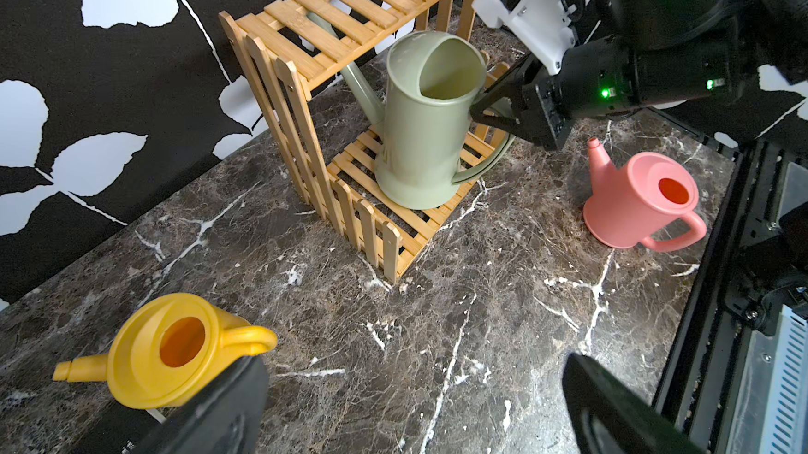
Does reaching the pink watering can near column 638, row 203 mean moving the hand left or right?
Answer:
Right
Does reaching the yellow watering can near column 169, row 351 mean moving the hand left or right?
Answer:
Left
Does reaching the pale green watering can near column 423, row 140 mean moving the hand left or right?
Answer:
Right
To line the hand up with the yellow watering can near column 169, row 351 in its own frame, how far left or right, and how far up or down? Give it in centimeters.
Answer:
Left: 23.5 centimeters, then down: 17.7 centimeters
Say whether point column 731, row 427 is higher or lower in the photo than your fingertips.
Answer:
Lower
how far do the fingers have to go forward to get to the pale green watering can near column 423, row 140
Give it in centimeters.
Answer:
29.0 centimeters
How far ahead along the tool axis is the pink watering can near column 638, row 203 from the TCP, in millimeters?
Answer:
305 millimeters
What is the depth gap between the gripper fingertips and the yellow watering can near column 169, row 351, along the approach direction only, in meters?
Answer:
0.140 meters
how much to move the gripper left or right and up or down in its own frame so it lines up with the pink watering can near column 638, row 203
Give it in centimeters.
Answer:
Right: 30.6 centimeters, then down: 11.3 centimeters
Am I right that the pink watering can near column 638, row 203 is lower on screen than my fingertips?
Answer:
No
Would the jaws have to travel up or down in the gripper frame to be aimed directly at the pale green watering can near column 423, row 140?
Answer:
Down
